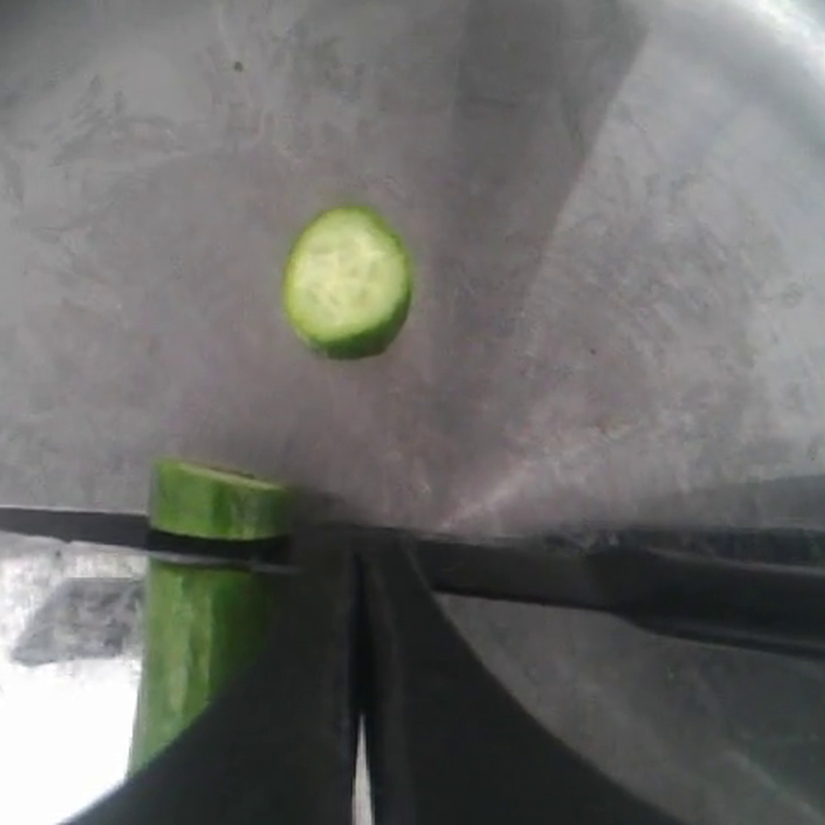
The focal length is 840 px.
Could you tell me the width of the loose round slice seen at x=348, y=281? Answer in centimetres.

2.2 cm

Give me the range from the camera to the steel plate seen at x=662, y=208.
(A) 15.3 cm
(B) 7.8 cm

(A)

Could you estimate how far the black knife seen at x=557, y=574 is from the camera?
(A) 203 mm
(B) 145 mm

(B)

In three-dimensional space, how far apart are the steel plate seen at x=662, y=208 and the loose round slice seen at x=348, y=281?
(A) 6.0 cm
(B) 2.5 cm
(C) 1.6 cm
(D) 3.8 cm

(A)

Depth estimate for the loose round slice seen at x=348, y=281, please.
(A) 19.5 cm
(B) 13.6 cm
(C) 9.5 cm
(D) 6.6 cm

(B)

